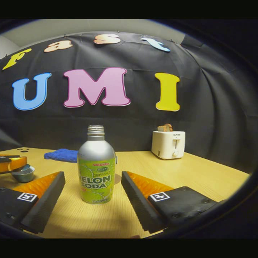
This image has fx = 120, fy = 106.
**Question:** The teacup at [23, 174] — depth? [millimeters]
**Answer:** 177 millimeters.

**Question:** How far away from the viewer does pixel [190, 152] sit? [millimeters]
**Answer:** 805 millimeters.

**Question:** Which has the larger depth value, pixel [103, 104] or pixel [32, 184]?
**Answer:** Pixel [103, 104].

